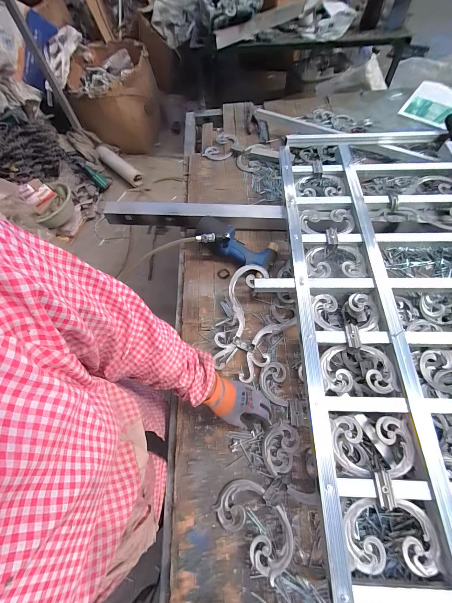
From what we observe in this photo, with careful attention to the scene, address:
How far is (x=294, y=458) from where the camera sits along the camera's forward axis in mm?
554

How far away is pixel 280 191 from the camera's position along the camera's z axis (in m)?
0.879

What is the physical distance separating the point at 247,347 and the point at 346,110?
1.058 m

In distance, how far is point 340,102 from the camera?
105.9 centimetres

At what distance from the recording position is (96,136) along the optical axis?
1.994 meters

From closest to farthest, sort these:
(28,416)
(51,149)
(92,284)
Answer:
1. (28,416)
2. (92,284)
3. (51,149)

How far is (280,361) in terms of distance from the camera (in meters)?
0.644

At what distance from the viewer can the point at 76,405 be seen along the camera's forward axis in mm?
214

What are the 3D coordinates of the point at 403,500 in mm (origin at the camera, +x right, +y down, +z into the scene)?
(298, 335, 440)

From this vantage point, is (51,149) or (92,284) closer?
(92,284)

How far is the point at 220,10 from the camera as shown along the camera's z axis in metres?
1.307

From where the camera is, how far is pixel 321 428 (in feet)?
1.630

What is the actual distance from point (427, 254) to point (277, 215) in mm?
436

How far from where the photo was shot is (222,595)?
1.534ft

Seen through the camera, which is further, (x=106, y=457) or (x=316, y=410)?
(x=316, y=410)

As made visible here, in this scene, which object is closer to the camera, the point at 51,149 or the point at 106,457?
the point at 106,457

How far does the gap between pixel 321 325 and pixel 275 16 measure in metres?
1.781

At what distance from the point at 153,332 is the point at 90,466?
184mm

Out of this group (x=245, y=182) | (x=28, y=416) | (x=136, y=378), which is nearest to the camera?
(x=28, y=416)

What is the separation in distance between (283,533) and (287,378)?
0.942ft

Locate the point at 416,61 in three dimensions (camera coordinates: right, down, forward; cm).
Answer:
(105.4, -132.7, 144.5)

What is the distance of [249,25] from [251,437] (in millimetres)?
2013

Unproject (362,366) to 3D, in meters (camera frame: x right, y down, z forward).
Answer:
(0.303, 0.145, 0.581)
